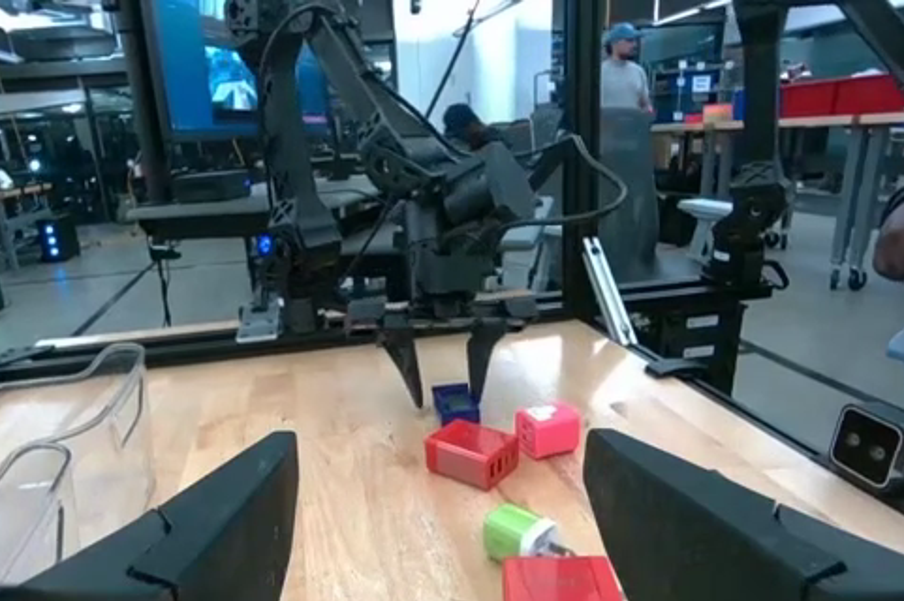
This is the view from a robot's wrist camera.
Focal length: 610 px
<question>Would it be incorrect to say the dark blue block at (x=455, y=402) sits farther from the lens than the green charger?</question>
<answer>No.</answer>
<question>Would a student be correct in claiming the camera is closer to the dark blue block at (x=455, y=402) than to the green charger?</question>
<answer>No.</answer>
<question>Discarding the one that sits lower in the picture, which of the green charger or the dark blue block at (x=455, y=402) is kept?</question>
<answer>The dark blue block.</answer>
